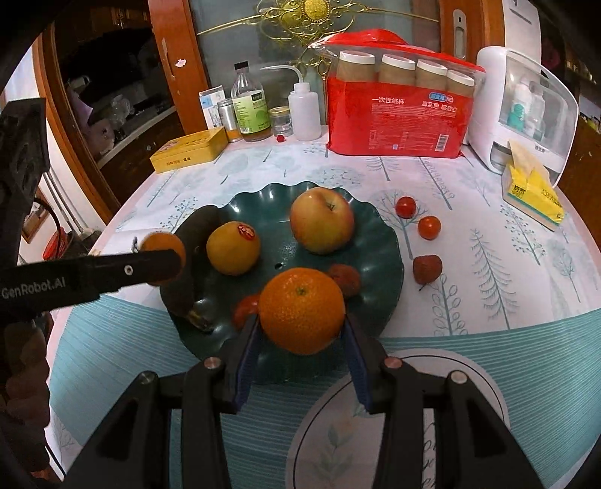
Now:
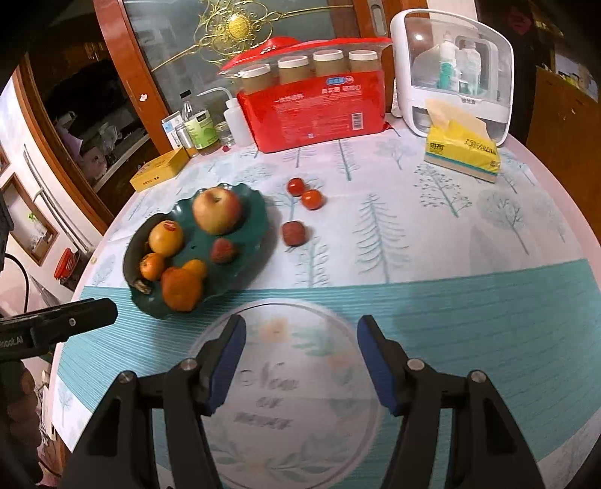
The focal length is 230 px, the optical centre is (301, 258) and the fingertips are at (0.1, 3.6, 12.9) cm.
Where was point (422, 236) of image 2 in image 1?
[522, 282]
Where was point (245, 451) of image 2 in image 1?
out of view
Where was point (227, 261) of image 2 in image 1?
[354, 295]
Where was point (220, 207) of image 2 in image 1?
[338, 218]
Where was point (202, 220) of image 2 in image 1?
[305, 231]
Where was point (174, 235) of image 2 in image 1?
[252, 246]
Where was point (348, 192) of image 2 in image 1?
[453, 223]
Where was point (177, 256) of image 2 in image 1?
[251, 275]
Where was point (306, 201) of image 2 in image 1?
[426, 229]
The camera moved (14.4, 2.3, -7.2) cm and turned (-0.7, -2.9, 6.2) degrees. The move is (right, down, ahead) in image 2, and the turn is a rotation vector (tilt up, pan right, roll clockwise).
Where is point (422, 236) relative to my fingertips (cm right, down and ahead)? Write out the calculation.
Same point in image 1: (522, 282)
Lens distortion: too large to triangulate
Depth by eye ≈ 24.3 cm
Right of the camera ≈ 14.2 cm
Down from the camera ≈ -2.7 cm
Offset = (right, down, depth) - fingertips = (14.2, -2.7, 24.3) - (0.1, 3.6, 12.9) = (14.1, -6.3, 11.4) cm
Between the fingers? no
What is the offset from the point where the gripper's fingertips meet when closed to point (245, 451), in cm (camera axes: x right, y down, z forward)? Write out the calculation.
Same point in image 1: out of view, so can't triangulate
Depth by eye ≈ 14.6 cm
Right of the camera ≈ -4.9 cm
Down from the camera ≈ 17.0 cm
Offset = (right, down, depth) - fingertips = (-4.9, 17.0, 14.6) - (0.1, 3.6, 12.9) = (-5.0, 13.4, 1.7) cm
Between the fingers? no
